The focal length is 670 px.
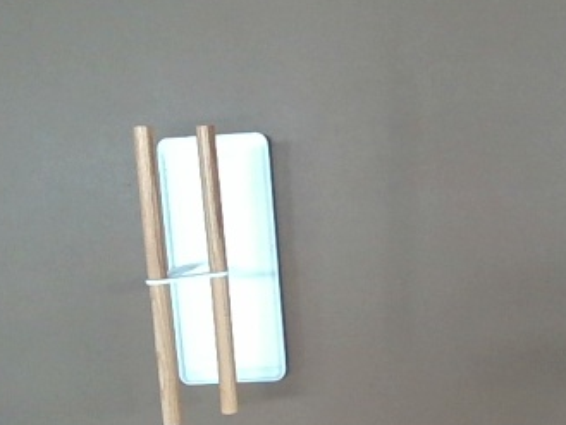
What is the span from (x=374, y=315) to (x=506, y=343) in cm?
13.3

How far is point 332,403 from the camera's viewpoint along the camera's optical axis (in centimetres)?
65.2

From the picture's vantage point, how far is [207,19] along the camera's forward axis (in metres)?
0.67

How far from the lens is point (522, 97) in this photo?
2.018 feet

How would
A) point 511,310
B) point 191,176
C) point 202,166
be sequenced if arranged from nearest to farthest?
1. point 202,166
2. point 511,310
3. point 191,176

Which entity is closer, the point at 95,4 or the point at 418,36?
the point at 418,36

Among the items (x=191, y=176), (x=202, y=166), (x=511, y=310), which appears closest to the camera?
(x=202, y=166)

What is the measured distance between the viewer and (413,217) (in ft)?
2.08

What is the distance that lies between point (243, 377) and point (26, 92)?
346 mm

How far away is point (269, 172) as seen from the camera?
0.65 m

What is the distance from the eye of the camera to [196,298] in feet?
2.15

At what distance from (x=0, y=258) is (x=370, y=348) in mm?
378

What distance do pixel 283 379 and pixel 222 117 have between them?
0.856ft

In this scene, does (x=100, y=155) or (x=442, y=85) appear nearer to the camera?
(x=442, y=85)

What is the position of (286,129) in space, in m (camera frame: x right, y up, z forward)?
(0.005, 0.078, 0.657)

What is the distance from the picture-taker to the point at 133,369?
27.15 inches

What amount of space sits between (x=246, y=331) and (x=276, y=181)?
0.15 m

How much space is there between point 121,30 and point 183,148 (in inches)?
4.96

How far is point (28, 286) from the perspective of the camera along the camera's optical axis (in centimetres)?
70.8

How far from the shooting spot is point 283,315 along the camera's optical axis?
659mm

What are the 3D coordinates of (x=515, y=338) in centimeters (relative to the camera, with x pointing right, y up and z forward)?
(22.6, -12.2, 61.8)

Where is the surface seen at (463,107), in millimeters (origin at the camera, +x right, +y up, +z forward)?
(171, 99, 625)

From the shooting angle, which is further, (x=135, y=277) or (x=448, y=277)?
(x=135, y=277)
